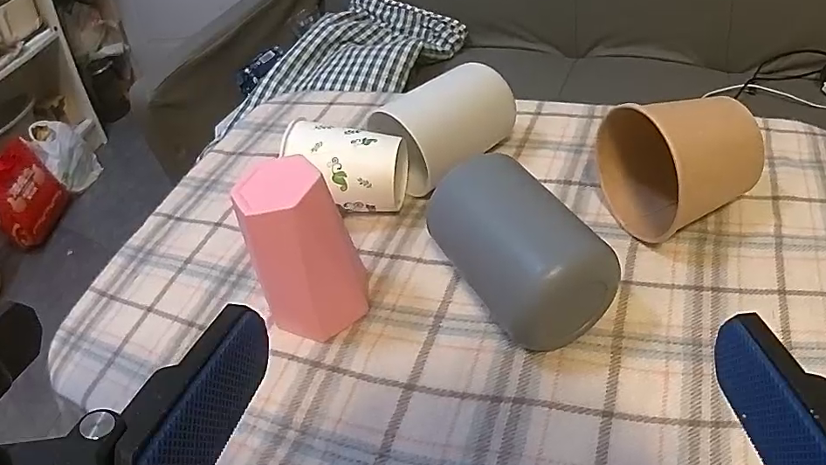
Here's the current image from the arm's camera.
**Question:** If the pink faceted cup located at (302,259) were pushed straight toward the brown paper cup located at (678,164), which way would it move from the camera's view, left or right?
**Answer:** right

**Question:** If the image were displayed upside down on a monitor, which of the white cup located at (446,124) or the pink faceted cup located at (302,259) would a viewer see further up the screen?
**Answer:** the pink faceted cup

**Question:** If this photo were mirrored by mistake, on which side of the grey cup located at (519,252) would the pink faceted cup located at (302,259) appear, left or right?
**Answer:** right

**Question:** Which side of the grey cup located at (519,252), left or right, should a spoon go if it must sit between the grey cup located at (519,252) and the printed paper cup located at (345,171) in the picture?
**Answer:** left

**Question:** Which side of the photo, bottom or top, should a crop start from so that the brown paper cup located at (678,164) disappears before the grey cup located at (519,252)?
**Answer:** top

